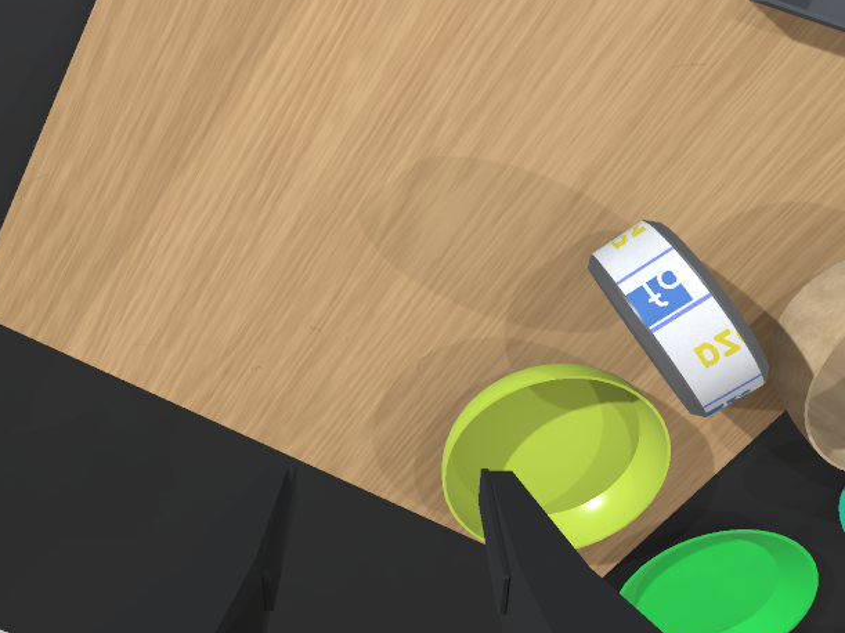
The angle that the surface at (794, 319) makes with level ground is 76 deg.
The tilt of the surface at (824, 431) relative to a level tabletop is 78 deg.
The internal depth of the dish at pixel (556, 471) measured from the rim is 2.1 centimetres.
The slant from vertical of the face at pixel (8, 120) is 90 deg.
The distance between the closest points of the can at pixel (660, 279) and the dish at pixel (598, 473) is 1.5 centimetres.
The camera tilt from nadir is 29 deg.
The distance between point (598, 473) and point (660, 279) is 16.5 centimetres.
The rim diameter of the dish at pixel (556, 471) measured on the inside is 11.8 centimetres.
